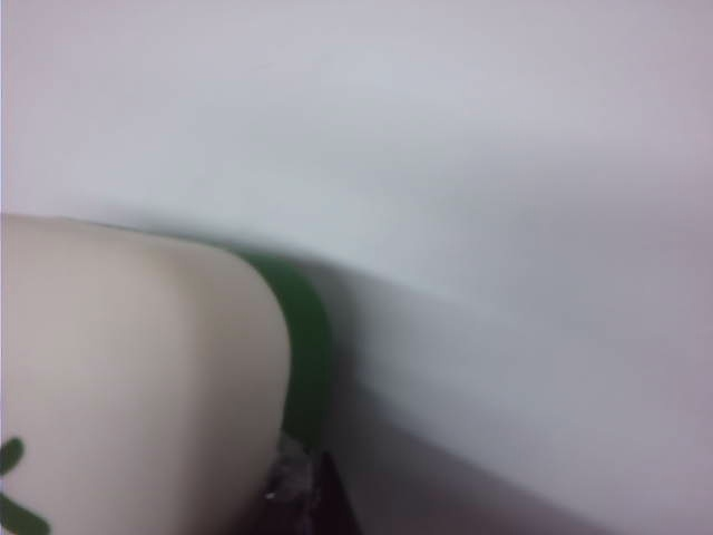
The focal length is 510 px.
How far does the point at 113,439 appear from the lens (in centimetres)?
7.2

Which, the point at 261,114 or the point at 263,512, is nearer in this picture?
the point at 263,512

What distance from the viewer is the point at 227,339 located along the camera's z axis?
8.2 cm

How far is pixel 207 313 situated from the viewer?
0.264 ft

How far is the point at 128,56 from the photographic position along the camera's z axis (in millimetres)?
159

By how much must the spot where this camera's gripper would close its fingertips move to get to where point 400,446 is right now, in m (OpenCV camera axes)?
(0.018, 0.007, 0.029)

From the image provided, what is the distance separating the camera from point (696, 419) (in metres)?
0.102

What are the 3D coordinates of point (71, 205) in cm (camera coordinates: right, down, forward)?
(-9.6, -2.0, 16.7)

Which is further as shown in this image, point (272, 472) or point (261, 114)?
point (261, 114)

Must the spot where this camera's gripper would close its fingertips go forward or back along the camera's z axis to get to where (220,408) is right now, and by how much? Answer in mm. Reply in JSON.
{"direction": "back", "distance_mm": 18}

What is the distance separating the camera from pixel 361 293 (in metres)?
0.130

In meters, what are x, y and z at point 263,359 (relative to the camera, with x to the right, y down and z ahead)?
(-0.017, 0.016, 0.086)

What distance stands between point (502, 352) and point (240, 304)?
0.063 metres

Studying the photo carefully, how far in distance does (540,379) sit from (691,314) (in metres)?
0.033

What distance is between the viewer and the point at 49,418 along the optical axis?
73 mm

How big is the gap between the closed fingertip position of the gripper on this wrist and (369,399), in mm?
34

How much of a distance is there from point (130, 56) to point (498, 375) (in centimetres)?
14.3

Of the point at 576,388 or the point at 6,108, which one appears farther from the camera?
the point at 6,108

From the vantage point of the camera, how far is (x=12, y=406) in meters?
0.075

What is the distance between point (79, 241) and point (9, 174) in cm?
12.3

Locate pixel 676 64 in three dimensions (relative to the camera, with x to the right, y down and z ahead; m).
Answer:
(0.064, -0.041, 0.104)

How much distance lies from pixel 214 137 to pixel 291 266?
0.048 meters

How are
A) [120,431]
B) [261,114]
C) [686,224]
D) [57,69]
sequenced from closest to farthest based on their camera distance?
[120,431] → [686,224] → [261,114] → [57,69]

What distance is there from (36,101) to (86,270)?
0.128m

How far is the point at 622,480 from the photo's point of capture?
0.107 metres

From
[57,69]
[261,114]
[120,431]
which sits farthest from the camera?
[57,69]

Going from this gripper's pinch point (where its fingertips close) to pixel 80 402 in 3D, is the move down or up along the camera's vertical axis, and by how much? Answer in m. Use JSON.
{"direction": "up", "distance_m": 0.018}
